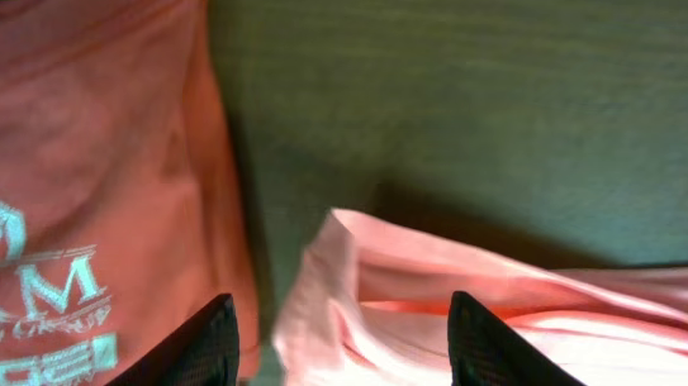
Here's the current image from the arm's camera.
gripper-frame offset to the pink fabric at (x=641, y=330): right by 0.14 m, then down by 0.08 m, then forward by 0.07 m
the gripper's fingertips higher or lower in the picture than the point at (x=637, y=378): higher
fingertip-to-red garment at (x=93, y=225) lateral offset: left by 0.11 m
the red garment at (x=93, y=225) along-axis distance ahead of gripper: 0.07 m
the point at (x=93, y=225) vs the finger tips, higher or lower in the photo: higher
